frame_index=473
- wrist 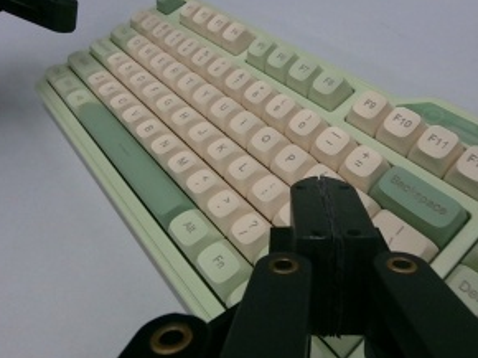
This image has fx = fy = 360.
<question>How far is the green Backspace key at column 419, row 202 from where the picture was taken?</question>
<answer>Roughly 14.2 centimeters from the viewpoint.</answer>
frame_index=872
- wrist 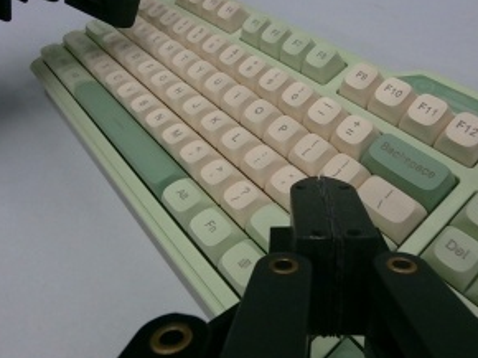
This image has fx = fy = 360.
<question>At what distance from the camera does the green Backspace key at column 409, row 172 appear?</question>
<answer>About 14.3 centimeters from the camera.</answer>
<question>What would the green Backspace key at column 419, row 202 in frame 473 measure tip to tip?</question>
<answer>close to 3.6 centimeters</answer>
